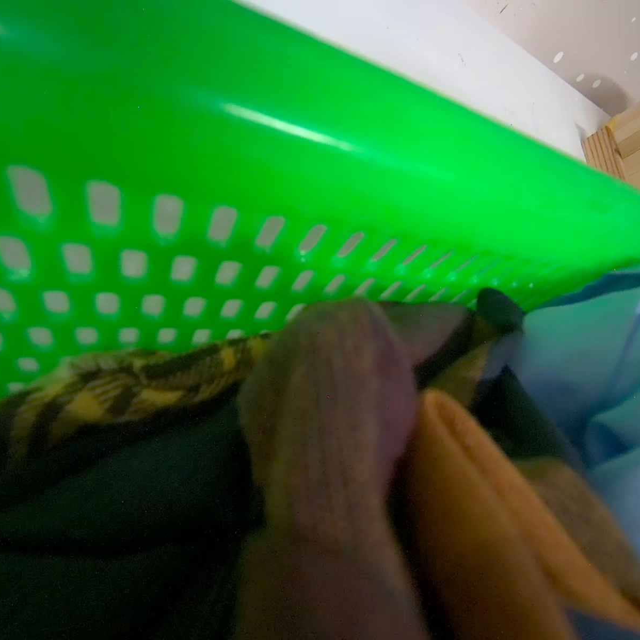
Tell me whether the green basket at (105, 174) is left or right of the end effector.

left

